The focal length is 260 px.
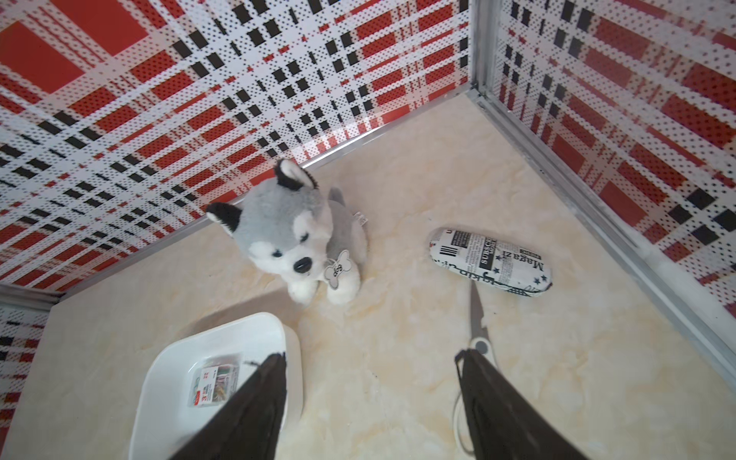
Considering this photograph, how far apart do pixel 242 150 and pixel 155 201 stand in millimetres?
240

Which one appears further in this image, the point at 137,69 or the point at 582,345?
the point at 137,69

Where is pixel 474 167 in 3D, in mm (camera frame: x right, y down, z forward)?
(190, -101, 475)

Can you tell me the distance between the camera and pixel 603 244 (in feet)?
1.20

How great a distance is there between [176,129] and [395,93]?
1.505 ft

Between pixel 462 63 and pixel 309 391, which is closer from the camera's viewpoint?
pixel 309 391

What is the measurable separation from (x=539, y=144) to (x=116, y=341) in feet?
3.09

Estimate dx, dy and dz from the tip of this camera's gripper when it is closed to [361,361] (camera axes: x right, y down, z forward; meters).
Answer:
(-0.015, 0.136, 0.285)

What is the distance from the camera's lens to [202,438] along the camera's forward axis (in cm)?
5.9

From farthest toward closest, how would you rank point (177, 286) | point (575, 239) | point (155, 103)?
point (177, 286)
point (155, 103)
point (575, 239)

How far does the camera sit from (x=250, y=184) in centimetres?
66.3

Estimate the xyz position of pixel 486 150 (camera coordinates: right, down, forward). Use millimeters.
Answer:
(217, -132, 485)

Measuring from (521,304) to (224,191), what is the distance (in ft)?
2.22

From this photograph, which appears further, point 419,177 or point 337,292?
point 419,177

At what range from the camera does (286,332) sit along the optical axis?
0.38 m

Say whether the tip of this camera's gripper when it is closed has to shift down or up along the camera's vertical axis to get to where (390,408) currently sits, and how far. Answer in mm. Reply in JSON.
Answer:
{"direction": "down", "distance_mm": 177}

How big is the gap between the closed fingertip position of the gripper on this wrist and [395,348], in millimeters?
305

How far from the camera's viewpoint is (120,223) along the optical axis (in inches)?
24.21

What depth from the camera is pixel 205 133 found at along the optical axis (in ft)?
1.74

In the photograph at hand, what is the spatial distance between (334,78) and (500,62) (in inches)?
13.74

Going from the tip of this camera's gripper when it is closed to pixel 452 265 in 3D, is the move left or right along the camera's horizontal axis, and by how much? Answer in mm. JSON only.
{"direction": "right", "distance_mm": 117}

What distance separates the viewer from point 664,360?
0.29 metres

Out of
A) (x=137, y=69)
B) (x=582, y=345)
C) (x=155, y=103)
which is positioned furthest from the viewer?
(x=155, y=103)

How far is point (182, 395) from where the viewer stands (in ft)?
1.41

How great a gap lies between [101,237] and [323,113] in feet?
2.00

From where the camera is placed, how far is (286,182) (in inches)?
11.11

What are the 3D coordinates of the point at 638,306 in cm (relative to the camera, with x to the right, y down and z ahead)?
(33.1, 9.3, 31.7)
